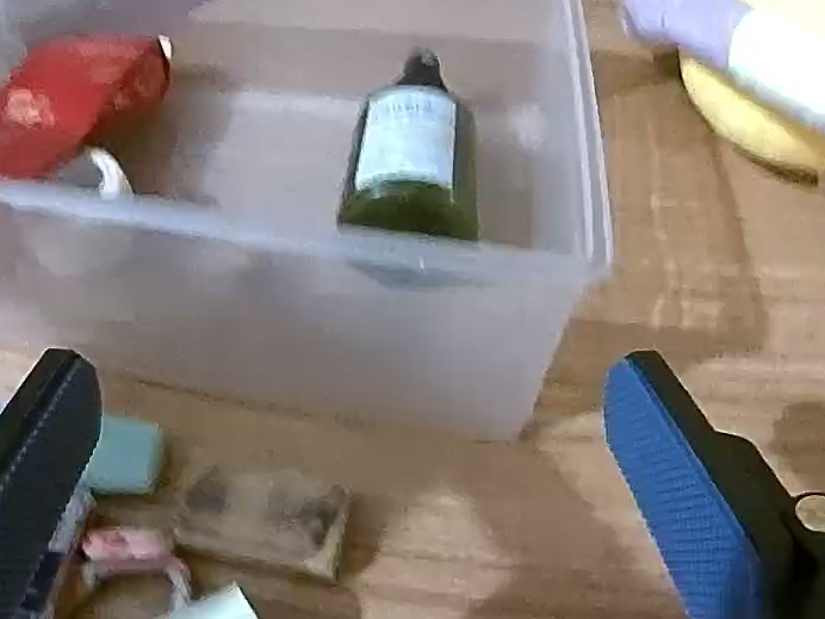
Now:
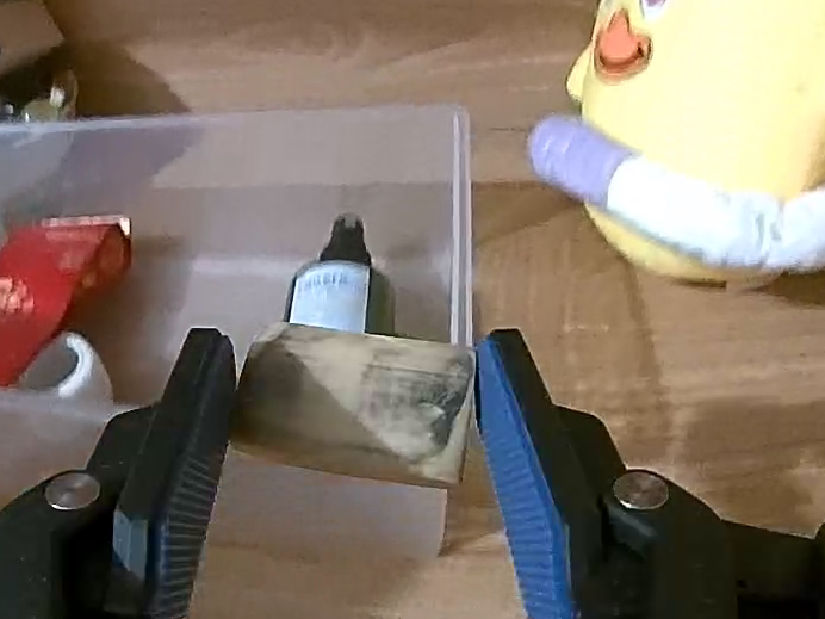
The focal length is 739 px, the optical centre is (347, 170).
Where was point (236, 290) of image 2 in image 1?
[287, 129]
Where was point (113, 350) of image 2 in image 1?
[142, 174]
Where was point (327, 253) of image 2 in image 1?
[403, 82]
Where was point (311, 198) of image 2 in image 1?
[382, 31]
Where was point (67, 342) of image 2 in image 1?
[92, 158]
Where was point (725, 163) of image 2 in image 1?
out of view
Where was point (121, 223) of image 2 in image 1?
[161, 42]
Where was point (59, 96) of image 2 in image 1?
out of view
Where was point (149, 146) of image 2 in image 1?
out of view
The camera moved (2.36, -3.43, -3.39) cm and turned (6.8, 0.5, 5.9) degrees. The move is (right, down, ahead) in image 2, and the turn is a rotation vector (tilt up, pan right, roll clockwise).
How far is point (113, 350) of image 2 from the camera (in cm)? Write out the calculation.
In image 1: (142, 174)
Lens distortion: too large to triangulate
Depth by eye ≈ 30.8 cm
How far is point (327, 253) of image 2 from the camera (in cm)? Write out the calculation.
In image 1: (403, 82)
Lens distortion: small
With the camera's turn undone = (403, 82) rotated by (-6.8, -0.5, -5.9) degrees = (391, 165)
Parallax in y = 165 − 253 = -88 px
Pixels from centre = 165 − 170 = -5 px
Depth = (focal length × move down − pixels from centre × move ahead) ÷ parallax = (739 × (-3.43) − (-5) × (-3.39)) ÷ (-88) = (-2534.77 − 16.95) ÷ (-88) = -2551.72 ÷ (-88) = 29.0 cm
